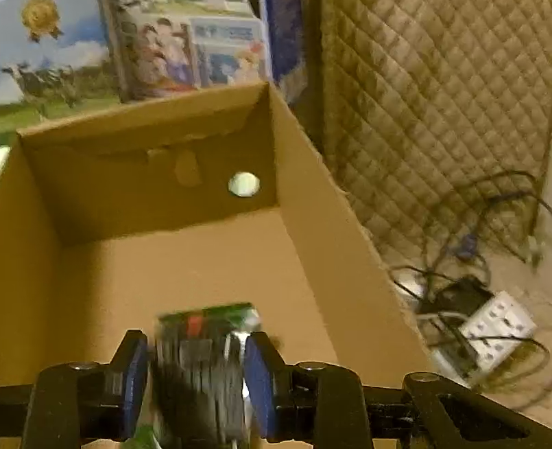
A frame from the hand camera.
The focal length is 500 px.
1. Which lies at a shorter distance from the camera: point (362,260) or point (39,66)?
point (362,260)
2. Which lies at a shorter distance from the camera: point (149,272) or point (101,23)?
point (149,272)
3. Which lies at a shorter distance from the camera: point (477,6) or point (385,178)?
point (477,6)
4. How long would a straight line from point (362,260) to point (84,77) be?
0.462 m
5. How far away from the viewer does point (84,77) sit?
0.575 m
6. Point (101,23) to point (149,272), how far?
0.312 m
